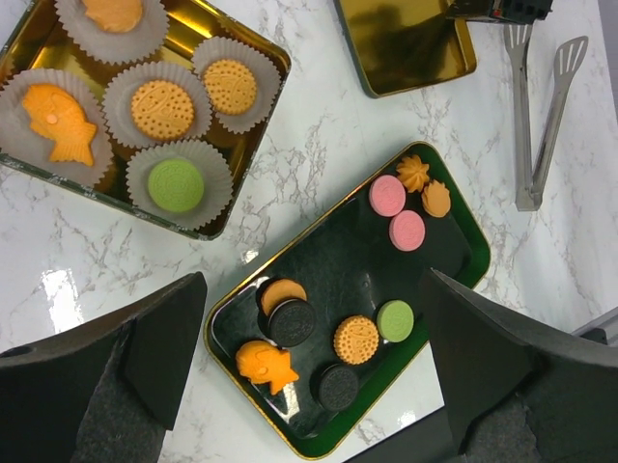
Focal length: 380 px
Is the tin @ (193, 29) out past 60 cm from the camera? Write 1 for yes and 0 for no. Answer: 0
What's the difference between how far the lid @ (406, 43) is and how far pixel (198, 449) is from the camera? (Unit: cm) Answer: about 11.2 cm
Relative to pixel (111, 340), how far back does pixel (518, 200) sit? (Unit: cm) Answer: about 42.6 cm
